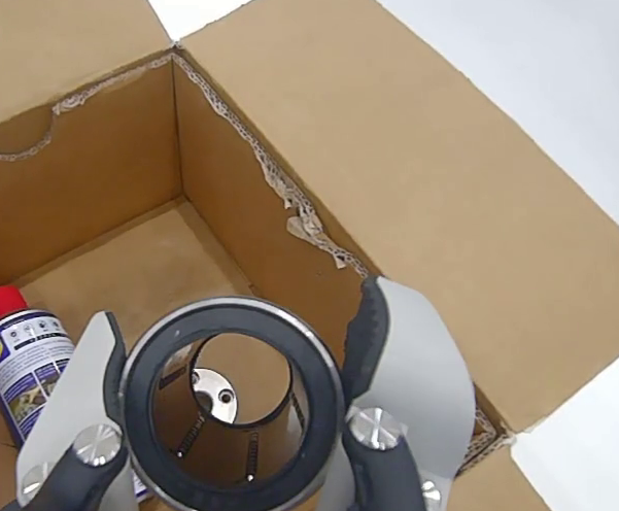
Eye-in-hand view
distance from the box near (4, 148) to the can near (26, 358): 13.8 cm
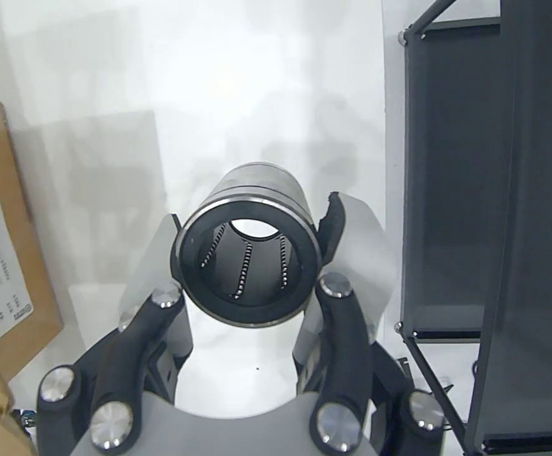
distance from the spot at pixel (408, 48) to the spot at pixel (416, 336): 76.4 cm
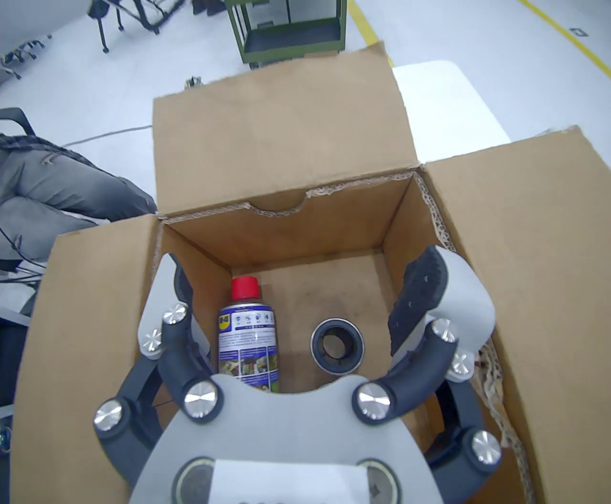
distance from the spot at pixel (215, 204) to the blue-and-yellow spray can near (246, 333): 13.6 cm
